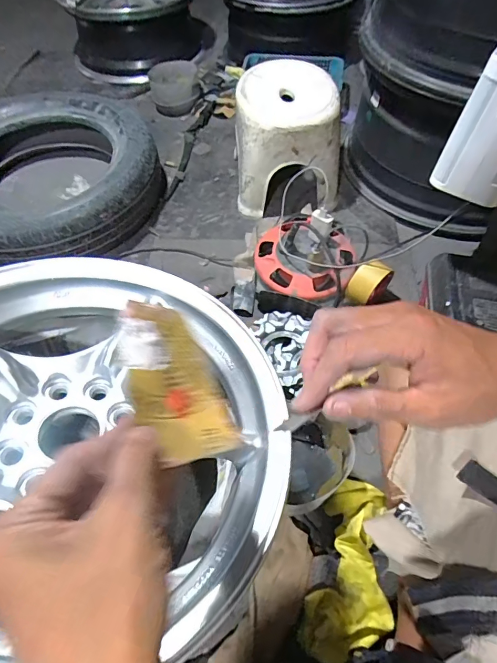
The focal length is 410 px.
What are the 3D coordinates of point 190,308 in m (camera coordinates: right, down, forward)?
(-0.068, -0.027, 0.490)

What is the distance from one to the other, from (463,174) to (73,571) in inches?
24.07

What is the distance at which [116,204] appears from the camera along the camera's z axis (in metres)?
0.871

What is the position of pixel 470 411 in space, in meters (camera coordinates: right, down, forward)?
(0.133, 0.048, 0.248)

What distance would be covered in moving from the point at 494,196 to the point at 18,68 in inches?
56.84

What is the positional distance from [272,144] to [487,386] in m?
0.728

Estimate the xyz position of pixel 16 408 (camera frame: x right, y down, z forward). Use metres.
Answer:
(-0.223, 0.074, 0.397)

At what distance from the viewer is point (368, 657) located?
0.487m

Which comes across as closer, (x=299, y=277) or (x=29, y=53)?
(x=299, y=277)

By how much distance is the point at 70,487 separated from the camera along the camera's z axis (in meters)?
0.197

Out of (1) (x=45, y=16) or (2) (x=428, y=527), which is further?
(1) (x=45, y=16)

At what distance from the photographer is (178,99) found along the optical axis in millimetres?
1178

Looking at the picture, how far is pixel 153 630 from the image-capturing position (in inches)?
5.76

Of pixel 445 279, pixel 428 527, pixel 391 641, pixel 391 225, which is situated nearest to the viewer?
pixel 428 527

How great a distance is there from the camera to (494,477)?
385mm

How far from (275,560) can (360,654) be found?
0.151 metres

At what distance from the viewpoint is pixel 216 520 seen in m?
0.474

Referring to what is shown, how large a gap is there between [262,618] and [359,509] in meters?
0.200

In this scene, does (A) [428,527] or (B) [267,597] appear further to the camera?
(B) [267,597]

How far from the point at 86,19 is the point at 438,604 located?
1554 mm

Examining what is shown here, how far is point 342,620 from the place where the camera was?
0.528 m

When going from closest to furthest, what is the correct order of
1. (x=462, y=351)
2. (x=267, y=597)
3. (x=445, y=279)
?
(x=462, y=351), (x=267, y=597), (x=445, y=279)

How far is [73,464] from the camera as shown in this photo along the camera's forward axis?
20.4 centimetres
